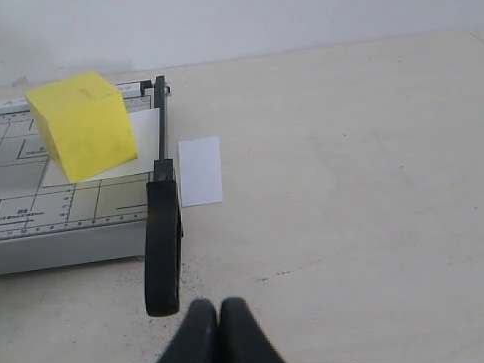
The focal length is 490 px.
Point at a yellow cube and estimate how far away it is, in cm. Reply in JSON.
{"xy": [82, 125], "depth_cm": 37.4}
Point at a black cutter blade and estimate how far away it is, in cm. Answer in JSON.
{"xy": [162, 232], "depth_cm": 27.7}
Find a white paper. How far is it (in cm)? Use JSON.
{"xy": [200, 170], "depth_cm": 45.6}
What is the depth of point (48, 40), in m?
0.62
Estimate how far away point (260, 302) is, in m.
0.33
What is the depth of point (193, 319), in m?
0.10
